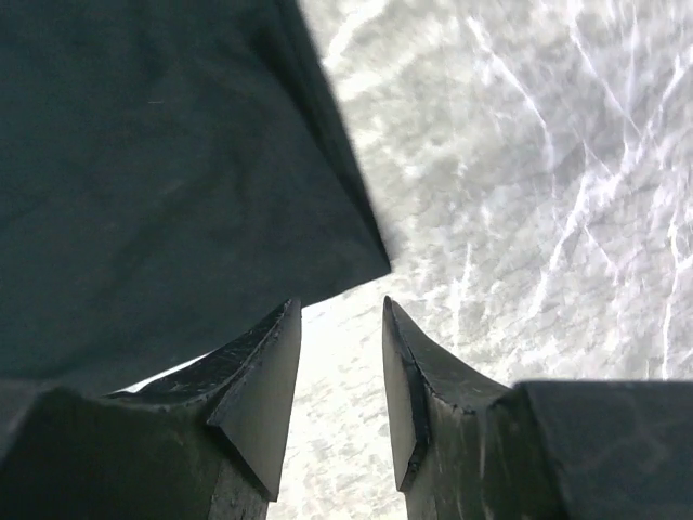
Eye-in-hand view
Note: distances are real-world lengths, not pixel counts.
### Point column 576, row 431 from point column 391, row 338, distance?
around 0.083 meters

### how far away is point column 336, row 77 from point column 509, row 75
around 0.085 meters

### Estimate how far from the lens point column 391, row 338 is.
around 0.113 meters

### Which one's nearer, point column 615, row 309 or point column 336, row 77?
point column 336, row 77

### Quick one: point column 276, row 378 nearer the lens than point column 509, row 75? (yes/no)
yes

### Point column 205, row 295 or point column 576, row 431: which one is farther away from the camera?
point column 205, row 295

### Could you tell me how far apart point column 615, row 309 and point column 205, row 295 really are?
around 0.235 meters

